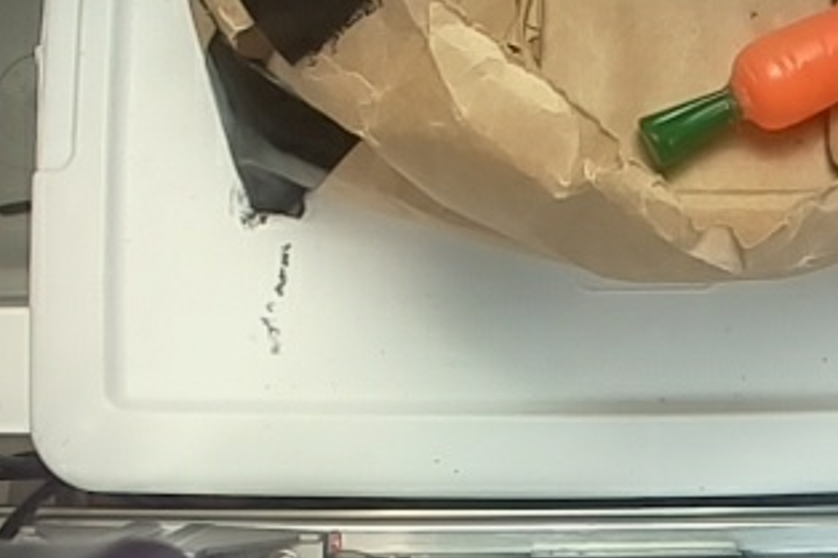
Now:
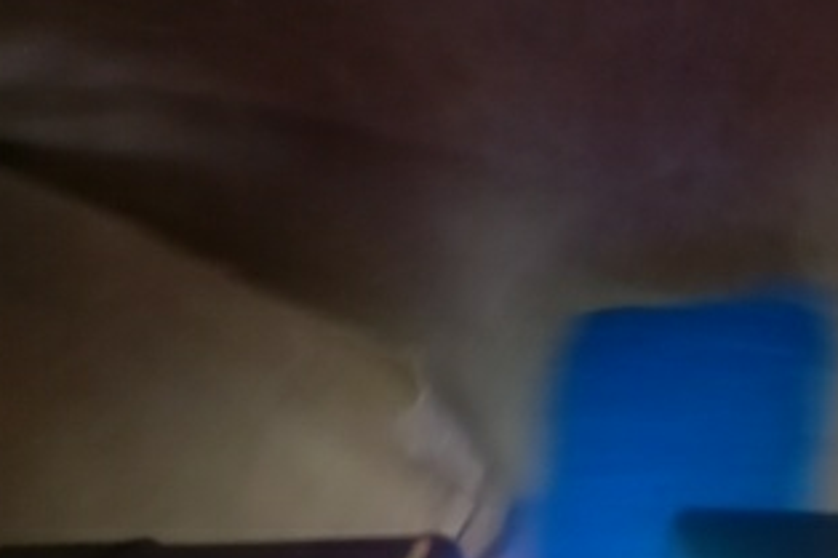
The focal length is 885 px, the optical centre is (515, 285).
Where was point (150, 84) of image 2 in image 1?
out of view
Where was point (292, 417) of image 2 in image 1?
out of view
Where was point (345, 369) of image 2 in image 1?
out of view
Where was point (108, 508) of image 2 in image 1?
out of view
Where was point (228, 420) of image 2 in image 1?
out of view
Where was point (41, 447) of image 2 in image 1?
out of view
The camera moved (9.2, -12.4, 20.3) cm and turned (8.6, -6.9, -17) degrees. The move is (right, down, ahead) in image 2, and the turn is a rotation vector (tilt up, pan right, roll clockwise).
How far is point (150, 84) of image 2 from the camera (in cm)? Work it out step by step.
Match in image 1: out of view, so can't triangulate
Depth ≈ 10.7 cm
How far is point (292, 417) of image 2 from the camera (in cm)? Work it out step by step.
Match in image 1: out of view, so can't triangulate
Depth ≈ 10.6 cm
